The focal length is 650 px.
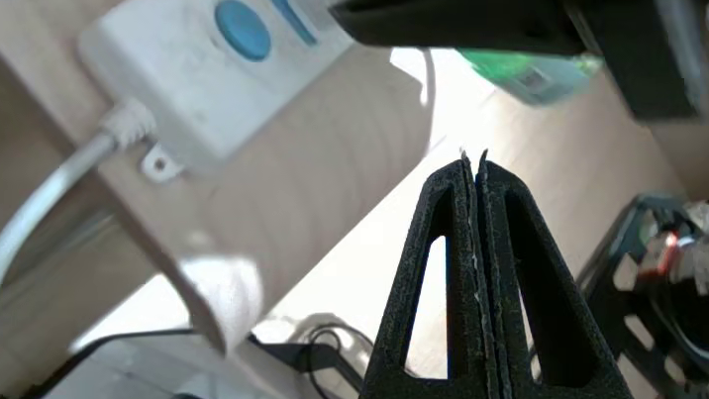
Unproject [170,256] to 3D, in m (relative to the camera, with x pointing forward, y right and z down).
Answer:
(0.211, -0.058, 0.018)

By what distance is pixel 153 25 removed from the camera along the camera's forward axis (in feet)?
0.653

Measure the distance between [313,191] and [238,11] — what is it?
0.228 ft

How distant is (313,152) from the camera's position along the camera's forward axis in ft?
0.798

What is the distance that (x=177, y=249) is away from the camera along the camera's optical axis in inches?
8.34

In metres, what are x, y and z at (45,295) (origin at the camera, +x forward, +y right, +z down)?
(0.893, -0.408, 0.128)

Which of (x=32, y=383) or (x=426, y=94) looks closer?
(x=426, y=94)

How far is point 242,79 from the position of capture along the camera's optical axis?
0.690 feet

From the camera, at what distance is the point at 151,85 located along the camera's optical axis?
0.645ft

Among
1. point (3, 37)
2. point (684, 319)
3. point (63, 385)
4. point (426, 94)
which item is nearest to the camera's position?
point (3, 37)

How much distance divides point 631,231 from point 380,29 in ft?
1.228

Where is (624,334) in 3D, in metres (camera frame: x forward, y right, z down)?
(0.444, 0.193, 0.096)

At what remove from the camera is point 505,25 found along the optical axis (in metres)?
0.141

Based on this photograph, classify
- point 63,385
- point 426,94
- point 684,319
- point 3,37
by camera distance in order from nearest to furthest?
point 3,37 < point 426,94 < point 684,319 < point 63,385

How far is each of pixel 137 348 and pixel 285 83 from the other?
1.839 feet

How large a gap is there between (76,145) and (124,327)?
0.796 m

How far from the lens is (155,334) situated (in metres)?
0.723

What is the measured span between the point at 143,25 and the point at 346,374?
0.719 m

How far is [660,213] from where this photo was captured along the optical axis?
0.497 m

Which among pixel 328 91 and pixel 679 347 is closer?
pixel 328 91

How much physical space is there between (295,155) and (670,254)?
0.338m

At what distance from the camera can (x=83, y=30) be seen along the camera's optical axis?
0.691 ft
